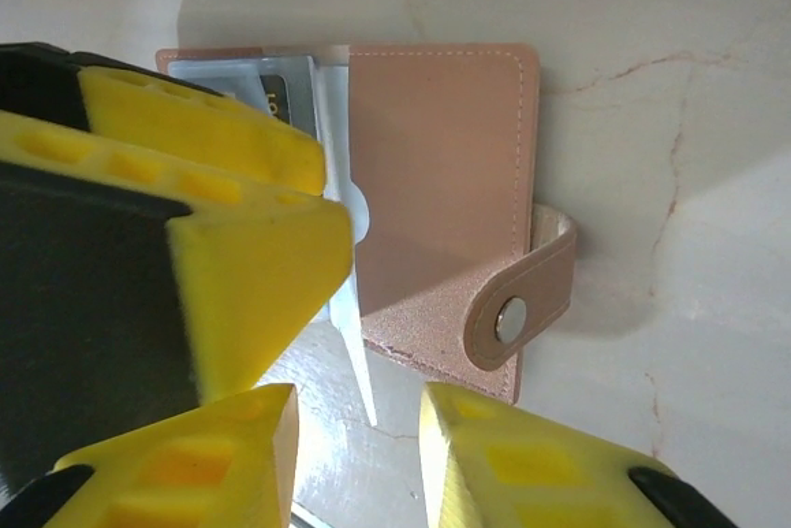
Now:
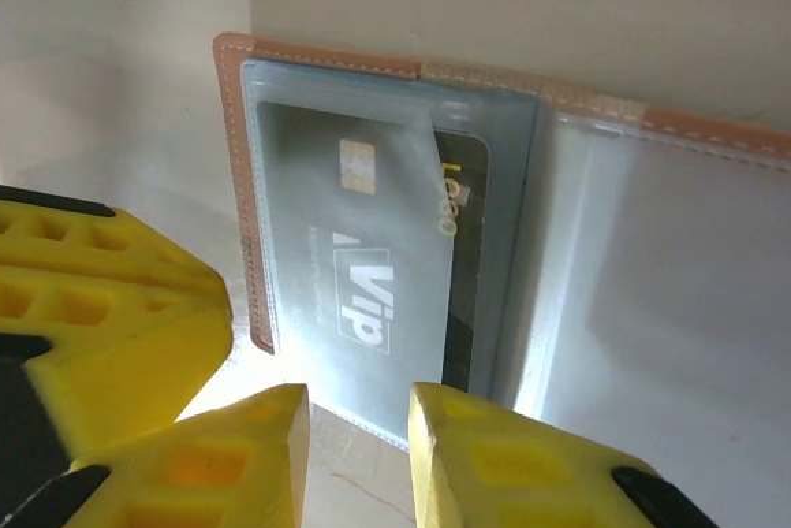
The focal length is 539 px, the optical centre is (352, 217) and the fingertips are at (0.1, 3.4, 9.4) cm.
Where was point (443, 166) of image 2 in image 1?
[267, 96]
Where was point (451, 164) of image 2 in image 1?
[271, 94]
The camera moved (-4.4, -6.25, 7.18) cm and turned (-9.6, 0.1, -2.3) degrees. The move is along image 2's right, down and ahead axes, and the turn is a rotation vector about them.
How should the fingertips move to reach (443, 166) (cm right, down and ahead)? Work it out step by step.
Same point in image 1: (267, 96)
Lens distortion: small
Corrected for the turn = (267, 96) rotated by (9.6, -0.1, 2.3) degrees = (268, -7)
Disparity in x = 268 - 443 = -175 px
Pixels from centre = 268 - 352 = -84 px
Depth = (focal length × move right - pixels from centre × move ahead) / disparity = (539 × (-4.4) - (-84) × 7.18) / (-175) = (-2371.6 - (-603.12)) / (-175) = -1768.48 / (-175) = 10.1 cm
Right of the camera = (x - centre x) × depth / focal length = (443 - 352) × 10.1 / 539 = 1.7 cm
Down from the camera = (y - centre y) × depth / focal length = (166 - 217) × 10.1 / 539 = -1.0 cm
Offset = (right, down, depth) - fingertips = (1.7, -1.0, 10.1) - (0.1, 3.4, 9.4) = (1.6, -4.4, 0.7) cm
Between the fingers? no
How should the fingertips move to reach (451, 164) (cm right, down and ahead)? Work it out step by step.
Same point in image 1: (271, 94)
Lens distortion: small
Corrected for the turn = (271, 94) rotated by (9.6, -0.1, 2.3) degrees = (273, -9)
Disparity in x = 273 - 451 = -178 px
Pixels from centre = 273 - 352 = -79 px
Depth = (focal length × move right - pixels from centre × move ahead) / disparity = (539 × (-4.4) - (-79) × 7.18) / (-178) = (-2371.6 - (-567.22)) / (-178) = -1804.38 / (-178) = 10.1 cm
Right of the camera = (x - centre x) × depth / focal length = (451 - 352) × 10.1 / 539 = 1.9 cm
Down from the camera = (y - centre y) × depth / focal length = (164 - 217) × 10.1 / 539 = -1.0 cm
Offset = (right, down, depth) - fingertips = (1.9, -1.0, 10.1) - (0.1, 3.4, 9.4) = (1.8, -4.4, 0.7) cm
Between the fingers? no
